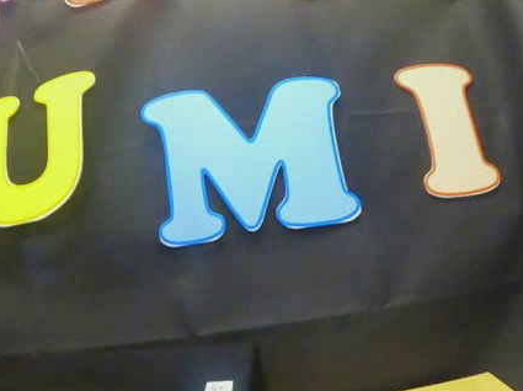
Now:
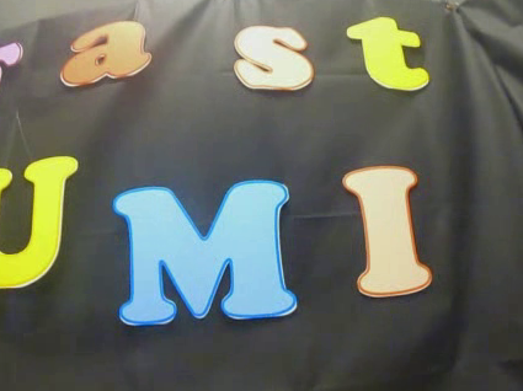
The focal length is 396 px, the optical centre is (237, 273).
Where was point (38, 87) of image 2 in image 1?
[40, 15]
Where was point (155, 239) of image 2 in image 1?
[194, 145]
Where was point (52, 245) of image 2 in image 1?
[73, 166]
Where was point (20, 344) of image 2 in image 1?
[46, 288]
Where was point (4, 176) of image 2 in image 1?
[10, 103]
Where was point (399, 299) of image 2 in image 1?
[469, 200]
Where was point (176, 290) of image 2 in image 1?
[223, 201]
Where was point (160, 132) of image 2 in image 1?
[186, 37]
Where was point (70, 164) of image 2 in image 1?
[86, 78]
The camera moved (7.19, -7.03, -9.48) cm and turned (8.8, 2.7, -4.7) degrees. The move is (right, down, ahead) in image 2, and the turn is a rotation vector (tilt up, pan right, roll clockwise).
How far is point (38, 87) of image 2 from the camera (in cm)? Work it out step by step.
Match in image 1: (40, 15)
Lens distortion: too large to triangulate
Estimated depth ≈ 78.1 cm
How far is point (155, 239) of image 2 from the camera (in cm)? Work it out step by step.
Match in image 1: (194, 145)
Lens distortion: too large to triangulate
Estimated depth ≈ 74.4 cm
